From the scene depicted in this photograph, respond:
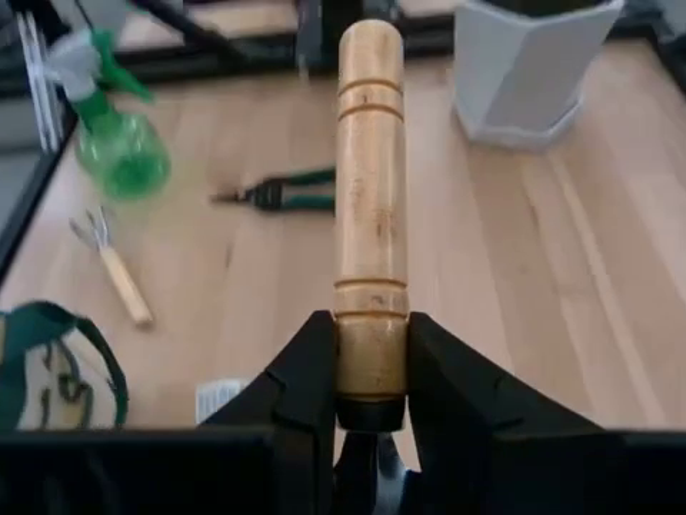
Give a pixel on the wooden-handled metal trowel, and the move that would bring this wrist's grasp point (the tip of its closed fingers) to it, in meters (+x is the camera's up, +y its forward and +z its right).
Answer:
(372, 215), offset (0.028, -0.002, -0.001)

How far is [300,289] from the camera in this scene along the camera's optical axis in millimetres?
411

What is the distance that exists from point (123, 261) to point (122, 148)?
11.6cm

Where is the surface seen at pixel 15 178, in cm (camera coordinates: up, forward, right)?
(31.5, 179.4, -130.5)

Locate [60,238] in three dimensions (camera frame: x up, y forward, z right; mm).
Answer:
(20, 476, -296)

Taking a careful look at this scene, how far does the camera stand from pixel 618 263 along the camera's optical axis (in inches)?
15.58

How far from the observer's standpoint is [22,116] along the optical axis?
6.656ft

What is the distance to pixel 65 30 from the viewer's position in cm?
56.0

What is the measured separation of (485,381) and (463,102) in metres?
0.468

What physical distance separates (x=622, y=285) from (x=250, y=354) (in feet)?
1.015

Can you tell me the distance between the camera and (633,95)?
1.678 feet

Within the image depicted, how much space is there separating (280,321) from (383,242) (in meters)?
0.302

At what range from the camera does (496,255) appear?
0.411 meters

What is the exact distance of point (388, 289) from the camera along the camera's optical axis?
102 millimetres

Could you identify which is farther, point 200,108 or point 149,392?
point 200,108

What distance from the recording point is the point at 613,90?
0.519 metres

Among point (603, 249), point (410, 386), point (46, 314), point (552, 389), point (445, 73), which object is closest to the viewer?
point (410, 386)

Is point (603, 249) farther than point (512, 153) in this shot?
No
